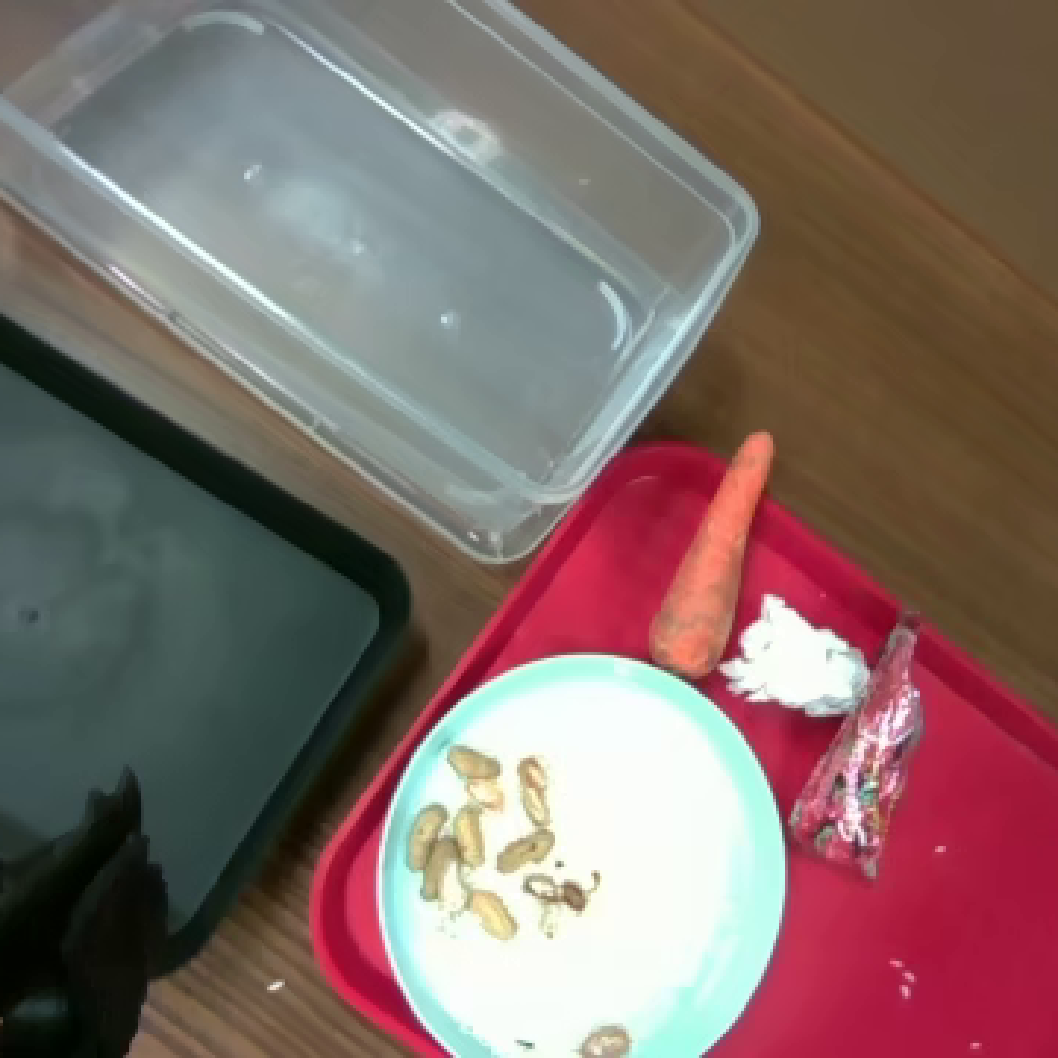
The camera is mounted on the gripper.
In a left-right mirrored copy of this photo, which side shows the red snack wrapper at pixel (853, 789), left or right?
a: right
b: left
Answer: b: left
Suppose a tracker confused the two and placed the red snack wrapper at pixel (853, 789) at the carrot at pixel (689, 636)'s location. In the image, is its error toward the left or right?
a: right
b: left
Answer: b: left
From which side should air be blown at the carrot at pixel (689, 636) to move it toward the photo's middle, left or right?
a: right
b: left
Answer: a: right
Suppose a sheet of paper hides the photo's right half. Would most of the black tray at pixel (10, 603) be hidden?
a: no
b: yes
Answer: a: no
